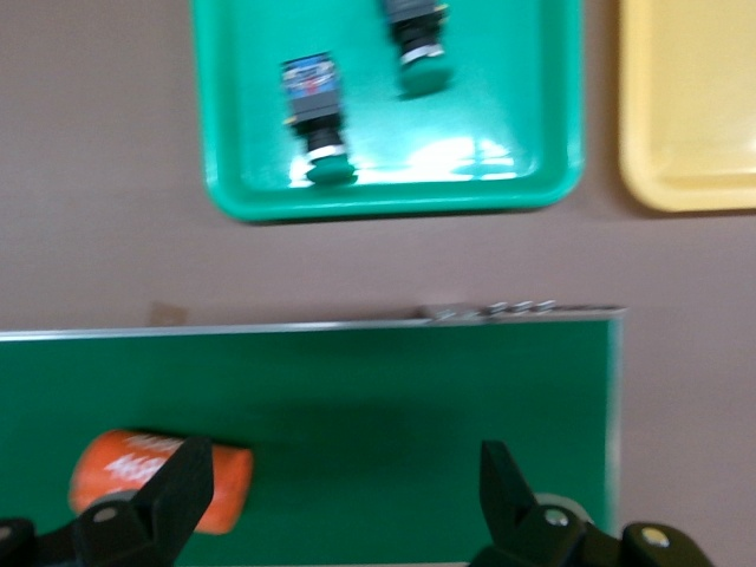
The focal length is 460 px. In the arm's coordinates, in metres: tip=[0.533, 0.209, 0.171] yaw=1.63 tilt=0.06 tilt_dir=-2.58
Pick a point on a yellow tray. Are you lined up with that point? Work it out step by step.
Yellow tray: pixel (689, 50)
Where the gripper would land: (366, 375)
Gap right in the image ≈ 0.225 m
Gap up in the image ≈ 0.209 m
Image right, in the arm's axes = (cos(yaw), sin(yaw)) = (cos(1.63), sin(1.63)) = (-0.059, 0.998)
Image up, in the arm's axes = (-sin(yaw), cos(yaw)) = (-0.998, -0.059)
Move = gap right × image right + gap up × image up = 0.225 × (-0.059, 0.998) + 0.209 × (-0.998, -0.059) = (-0.222, 0.212) m
New position = tip + move = (0.533, 0.209) + (-0.222, 0.212) = (0.311, 0.421) m
Length of the move = √((-0.222)² + 0.212²) = 0.307 m
Lined up (within 0.02 m)? 0.307 ≥ 0.02, so no
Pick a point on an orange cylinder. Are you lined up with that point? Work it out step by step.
Orange cylinder: pixel (122, 460)
Where the gripper would land: (366, 375)
Gap right in the image ≈ -0.139 m
Gap up in the image ≈ -0.043 m
Image right, in the arm's axes = (cos(yaw), sin(yaw)) = (cos(1.63), sin(1.63)) = (-0.059, 0.998)
Image up, in the arm's axes = (-sin(yaw), cos(yaw)) = (-0.998, -0.059)
Move = gap right × image right + gap up × image up = -0.139 × (-0.059, 0.998) + (-0.043) × (-0.998, -0.059) = (0.051, -0.136) m
New position = tip + move = (0.533, 0.209) + (0.051, -0.136) = (0.584, 0.073) m
Length of the move = √(0.051² + (-0.136)²) = 0.145 m
Lined up (within 0.02 m)? 0.145 ≥ 0.02, so no
